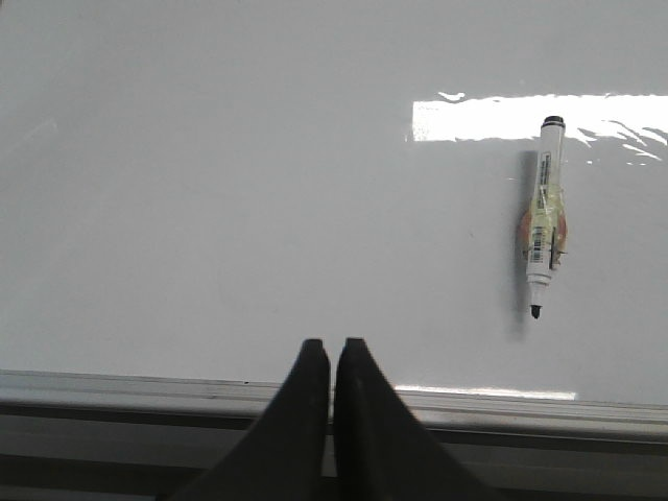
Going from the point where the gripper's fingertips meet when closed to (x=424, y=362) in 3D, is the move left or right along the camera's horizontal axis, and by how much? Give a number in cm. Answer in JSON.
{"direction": "right", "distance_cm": 5.7}

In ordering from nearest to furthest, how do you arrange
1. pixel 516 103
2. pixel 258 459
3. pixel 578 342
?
pixel 258 459 → pixel 578 342 → pixel 516 103

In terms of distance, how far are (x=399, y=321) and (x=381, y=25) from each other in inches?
9.30

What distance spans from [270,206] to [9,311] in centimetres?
18.3

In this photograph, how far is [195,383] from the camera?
0.322m

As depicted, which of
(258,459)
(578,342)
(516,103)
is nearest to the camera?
(258,459)

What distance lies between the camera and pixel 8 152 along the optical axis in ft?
1.248

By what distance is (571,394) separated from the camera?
316mm

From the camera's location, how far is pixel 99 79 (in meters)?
0.401

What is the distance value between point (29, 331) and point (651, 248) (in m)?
0.411

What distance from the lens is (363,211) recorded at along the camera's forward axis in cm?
35.9

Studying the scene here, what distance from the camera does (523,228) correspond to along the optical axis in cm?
34.2

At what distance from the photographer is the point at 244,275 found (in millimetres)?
346

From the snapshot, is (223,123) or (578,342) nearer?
(578,342)

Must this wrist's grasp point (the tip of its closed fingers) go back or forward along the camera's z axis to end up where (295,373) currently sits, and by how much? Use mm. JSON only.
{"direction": "back", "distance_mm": 21}

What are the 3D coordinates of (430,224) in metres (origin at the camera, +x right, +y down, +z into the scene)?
(0.066, -0.003, 0.354)

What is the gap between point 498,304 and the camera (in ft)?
1.099

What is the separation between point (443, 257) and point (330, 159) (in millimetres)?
107

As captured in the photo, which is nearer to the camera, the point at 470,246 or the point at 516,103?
the point at 470,246

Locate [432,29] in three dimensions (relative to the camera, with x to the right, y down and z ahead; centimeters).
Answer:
(7.7, -15.8, 40.9)

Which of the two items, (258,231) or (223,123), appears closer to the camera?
(258,231)

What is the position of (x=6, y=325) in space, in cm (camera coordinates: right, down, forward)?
(-21.3, 6.2, 33.7)

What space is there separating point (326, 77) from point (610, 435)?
306mm

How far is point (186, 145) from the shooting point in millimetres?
380

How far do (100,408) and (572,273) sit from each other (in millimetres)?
311

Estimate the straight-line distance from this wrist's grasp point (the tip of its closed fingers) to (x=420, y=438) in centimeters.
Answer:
4.3

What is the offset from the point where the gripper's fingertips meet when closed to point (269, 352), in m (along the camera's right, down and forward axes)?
(-0.041, 0.045, 0.212)
